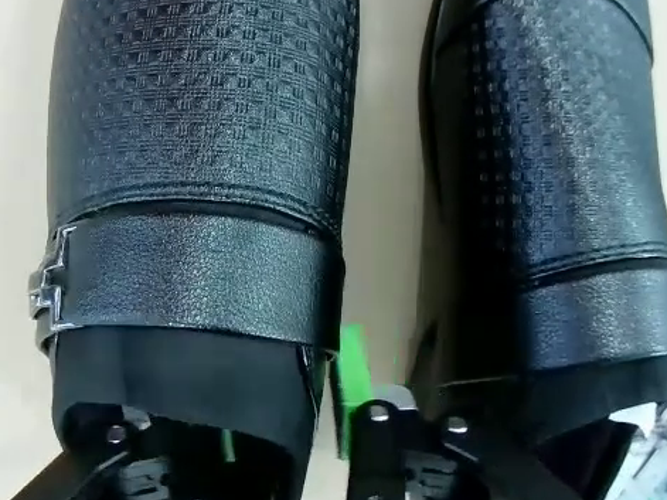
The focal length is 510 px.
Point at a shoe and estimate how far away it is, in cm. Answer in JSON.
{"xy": [187, 283], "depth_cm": 9.0}
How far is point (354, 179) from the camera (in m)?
0.18
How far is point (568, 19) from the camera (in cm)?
12.1
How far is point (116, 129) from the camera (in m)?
0.10
